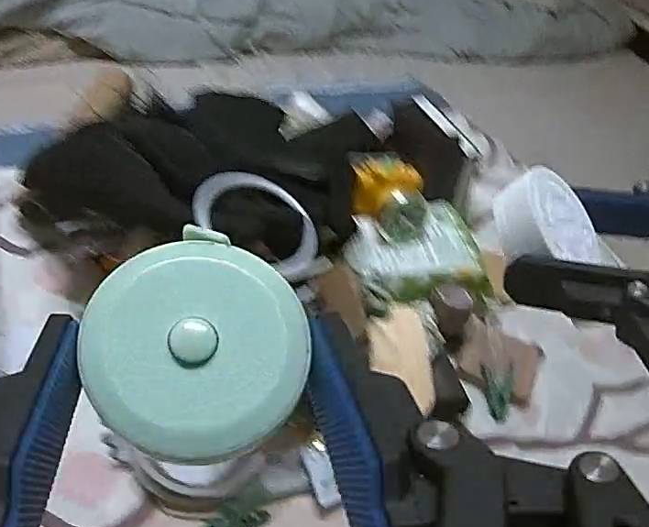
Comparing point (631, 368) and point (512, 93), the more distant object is point (512, 93).
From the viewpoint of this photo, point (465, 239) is 21.0 inches away.
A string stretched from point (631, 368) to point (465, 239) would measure 9.1 inches.
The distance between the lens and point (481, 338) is 19.9 inches.
